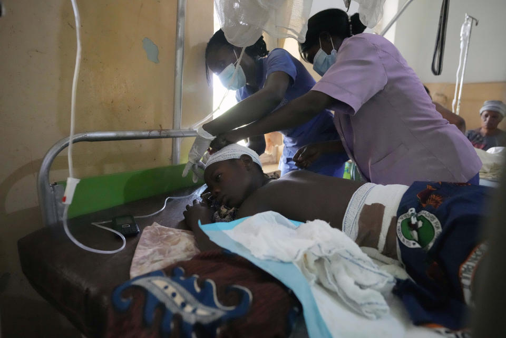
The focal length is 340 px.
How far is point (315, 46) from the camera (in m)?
1.371
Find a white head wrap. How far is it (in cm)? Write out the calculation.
Position in the image: (233, 154)
Endpoints: (209, 157), (256, 153)
Span in pixels = sqrt((256 - 209)^2 + (157 - 153)^2) = 47 px
True span ≈ 16.1 cm
Depth = focal length * true span / span in pixels = 340 * 16.1 / 47 = 116.5 cm
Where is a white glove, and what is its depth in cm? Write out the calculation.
Position in the image: (197, 153)
Endpoints: (193, 182), (205, 130)
Span in pixels = sqrt((205 - 193)^2 + (182 - 130)^2) = 53 px
True span ≈ 18.3 cm
Depth = focal length * true span / span in pixels = 340 * 18.3 / 53 = 117.4 cm
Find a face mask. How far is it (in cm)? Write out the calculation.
Position in the image: (229, 75)
Endpoints: (233, 50), (234, 90)
Span in pixels = sqrt((234 - 233)^2 + (90 - 50)^2) = 40 px
True span ≈ 15.5 cm
Depth = focal length * true span / span in pixels = 340 * 15.5 / 40 = 131.8 cm
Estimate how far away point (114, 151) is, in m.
1.342
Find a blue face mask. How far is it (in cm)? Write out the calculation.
Position in the image: (324, 59)
Endpoints: (317, 72), (333, 42)
Span in pixels = sqrt((333 - 317)^2 + (72 - 42)^2) = 34 px
True span ≈ 13.7 cm
Depth = focal length * true span / span in pixels = 340 * 13.7 / 34 = 137.0 cm
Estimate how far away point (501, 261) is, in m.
0.357
